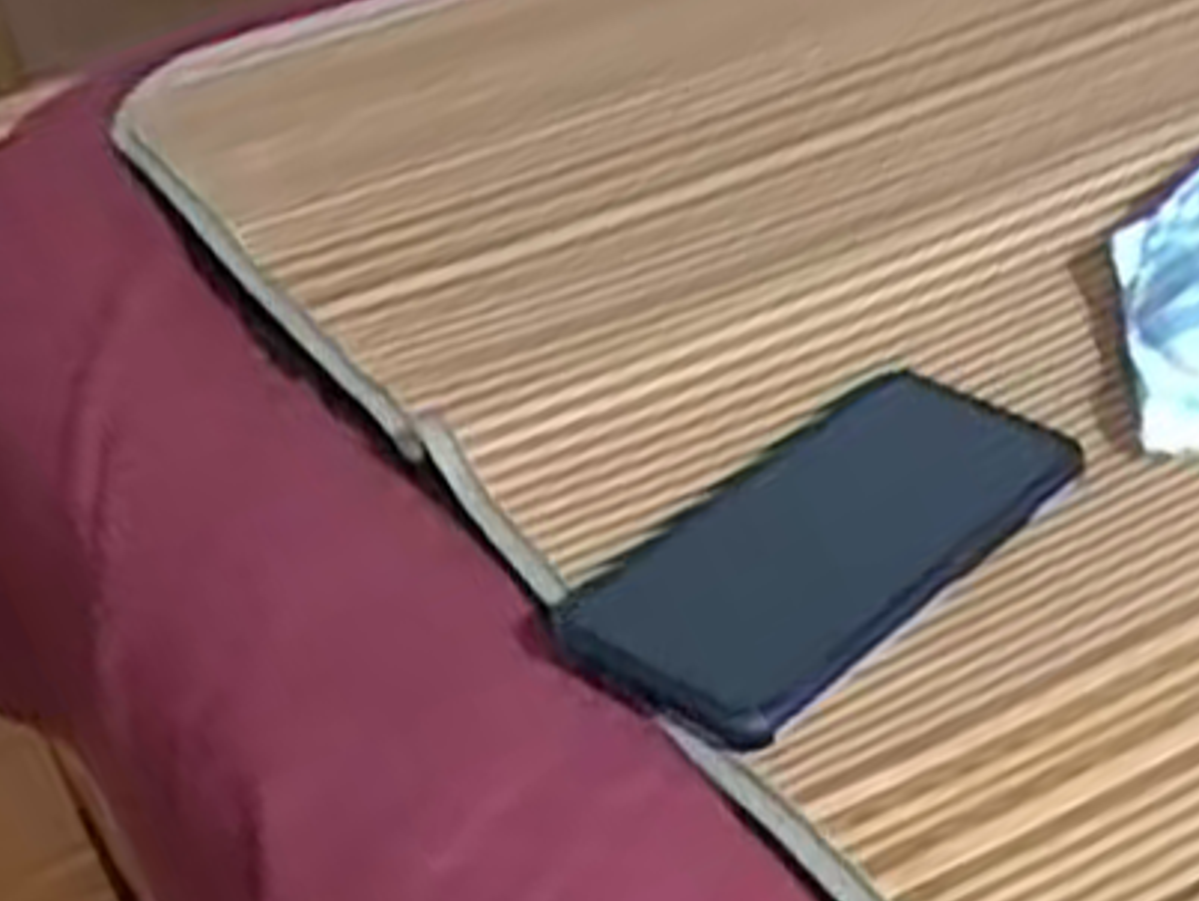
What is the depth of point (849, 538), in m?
0.655
